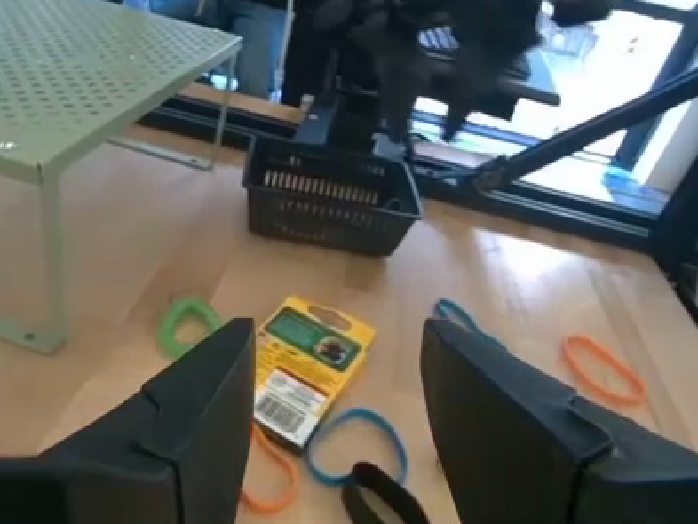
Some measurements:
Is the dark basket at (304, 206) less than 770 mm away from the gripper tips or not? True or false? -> True.
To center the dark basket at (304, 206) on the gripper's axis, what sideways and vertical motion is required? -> Right by 5 mm, then down by 78 mm.
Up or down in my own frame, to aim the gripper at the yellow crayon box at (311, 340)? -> Down.
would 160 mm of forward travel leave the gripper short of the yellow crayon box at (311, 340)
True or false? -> True.
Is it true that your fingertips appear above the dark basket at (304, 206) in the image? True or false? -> False.
